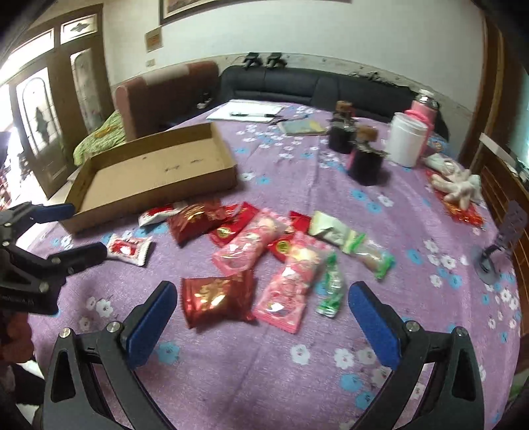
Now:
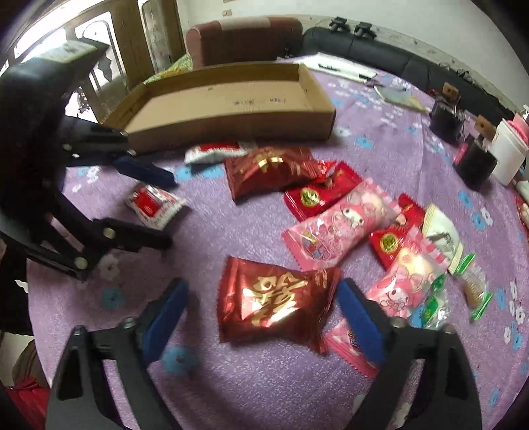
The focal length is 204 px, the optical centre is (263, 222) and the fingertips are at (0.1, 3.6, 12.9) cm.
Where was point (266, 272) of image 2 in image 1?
[206, 282]
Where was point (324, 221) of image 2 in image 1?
[234, 244]
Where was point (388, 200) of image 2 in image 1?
[280, 219]
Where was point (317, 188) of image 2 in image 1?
[228, 224]
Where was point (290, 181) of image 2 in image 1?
[210, 225]
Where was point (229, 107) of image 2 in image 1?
[161, 174]
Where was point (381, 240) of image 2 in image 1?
[276, 246]
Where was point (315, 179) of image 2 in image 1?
[225, 219]
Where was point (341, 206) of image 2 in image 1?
[244, 233]
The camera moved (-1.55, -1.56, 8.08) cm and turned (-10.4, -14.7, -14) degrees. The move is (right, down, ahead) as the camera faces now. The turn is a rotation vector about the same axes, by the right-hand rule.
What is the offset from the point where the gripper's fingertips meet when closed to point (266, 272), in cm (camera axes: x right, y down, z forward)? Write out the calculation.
Match in image 1: (206, 282)
Lens distortion: small
With the camera's turn undone = (206, 282) rotated by (10.4, 14.7, 14) degrees = (253, 234)
Shift in y = 234 - 272 = -38 px
Pixels from centre = 234 - 222 = 12 px
Depth = (focal length · move down - pixels from centre · move ahead) / shift = (204 · (-1.56) - 12 · 8.08) / (-38) = (-318.24 - 96.96) / (-38) = -415.2 / (-38) = 10.9 cm
Right of the camera = (x - centre x) · depth / focal length = (266 - 263) · 10.9 / 204 = 0.2 cm
Down from the camera = (y - centre y) · depth / focal length = (272 - 222) · 10.9 / 204 = 2.7 cm
From the fingertips = (right, down, depth) - fingertips = (0.2, 2.7, 10.9) - (0.1, 3.6, 12.9) = (0.1, -0.9, -2.0) cm
Between the fingers? maybe
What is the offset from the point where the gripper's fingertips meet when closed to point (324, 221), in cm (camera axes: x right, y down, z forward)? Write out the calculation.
Match in image 1: (234, 244)
Lens distortion: small
With the camera's turn undone = (234, 244) rotated by (10.4, 14.7, 14) degrees = (286, 206)
Shift in x = 286 - 324 = -38 px
Pixels from centre = 286 - 263 = 23 px
Depth = (focal length · move right - pixels from centre · move ahead) / shift = (204 · (-1.55) - 23 · 8.08) / (-38) = (-316.2 - 185.84) / (-38) = -502.04 / (-38) = 13.2 cm
Right of the camera ≈ 4.1 cm
Down from the camera ≈ -0.1 cm
From the fingertips = (right, down, depth) - fingertips = (4.1, -0.1, 13.2) - (0.1, 3.6, 12.9) = (4.0, -3.7, 0.3) cm
Between the fingers? no
